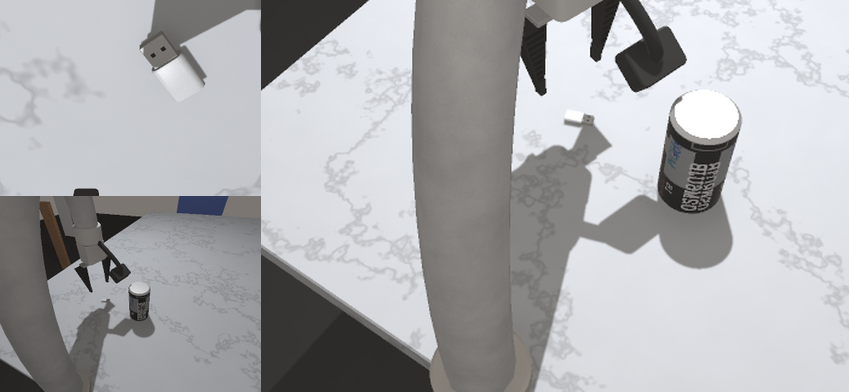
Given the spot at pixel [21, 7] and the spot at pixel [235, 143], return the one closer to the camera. The spot at pixel [21, 7].
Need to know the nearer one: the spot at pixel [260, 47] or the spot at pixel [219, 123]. The spot at pixel [260, 47].
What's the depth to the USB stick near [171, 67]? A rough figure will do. Approximately 16 centimeters.
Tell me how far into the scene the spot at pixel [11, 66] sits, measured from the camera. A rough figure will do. Approximately 17 centimeters.
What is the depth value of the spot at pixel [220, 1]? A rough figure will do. Approximately 15 centimeters.
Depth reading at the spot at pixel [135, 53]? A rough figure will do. Approximately 16 centimeters.
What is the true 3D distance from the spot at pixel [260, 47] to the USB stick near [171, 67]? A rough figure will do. Approximately 4 centimeters.
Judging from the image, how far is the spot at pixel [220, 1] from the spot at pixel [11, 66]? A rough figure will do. Approximately 10 centimeters.
